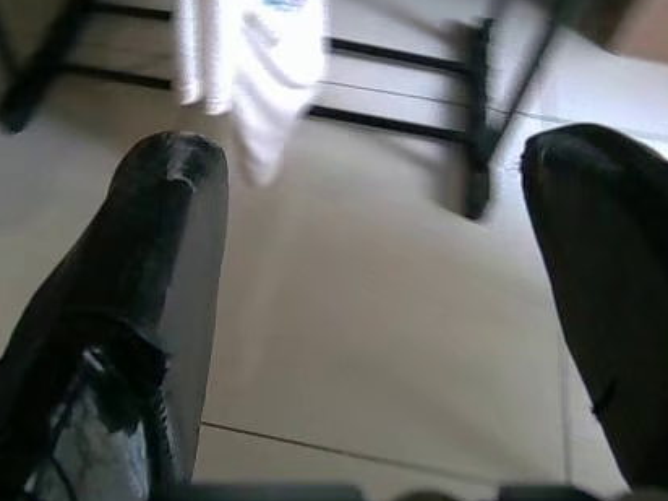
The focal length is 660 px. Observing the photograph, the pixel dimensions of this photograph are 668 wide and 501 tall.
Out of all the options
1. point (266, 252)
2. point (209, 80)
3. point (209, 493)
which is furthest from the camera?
point (266, 252)

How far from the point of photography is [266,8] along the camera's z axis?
56.8 cm

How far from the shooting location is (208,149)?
0.099 metres

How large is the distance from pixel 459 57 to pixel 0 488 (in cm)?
103.1

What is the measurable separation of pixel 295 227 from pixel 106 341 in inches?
30.70

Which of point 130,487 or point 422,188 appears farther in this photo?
point 422,188

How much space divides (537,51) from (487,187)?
0.214 m

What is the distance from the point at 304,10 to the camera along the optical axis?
2.067ft

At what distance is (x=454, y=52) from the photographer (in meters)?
1.019

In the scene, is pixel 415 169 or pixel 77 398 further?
pixel 415 169

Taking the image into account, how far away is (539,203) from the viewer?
0.106 meters

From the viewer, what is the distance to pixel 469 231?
883 mm

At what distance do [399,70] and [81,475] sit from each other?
0.985 m

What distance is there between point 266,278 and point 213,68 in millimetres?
369

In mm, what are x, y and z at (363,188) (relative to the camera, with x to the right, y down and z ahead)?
(40, -84, 892)

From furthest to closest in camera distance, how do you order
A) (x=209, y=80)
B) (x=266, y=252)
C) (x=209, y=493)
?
(x=266, y=252), (x=209, y=80), (x=209, y=493)

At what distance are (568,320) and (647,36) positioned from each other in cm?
108.8

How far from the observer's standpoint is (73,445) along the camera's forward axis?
68 millimetres

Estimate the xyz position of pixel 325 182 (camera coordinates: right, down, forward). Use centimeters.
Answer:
(-1.3, -9.3, 88.8)

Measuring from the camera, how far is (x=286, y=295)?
0.808 m

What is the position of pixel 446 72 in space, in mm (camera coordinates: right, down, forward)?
(172, -274, 1002)

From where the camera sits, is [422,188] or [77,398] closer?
[77,398]

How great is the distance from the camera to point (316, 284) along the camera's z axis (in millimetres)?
820
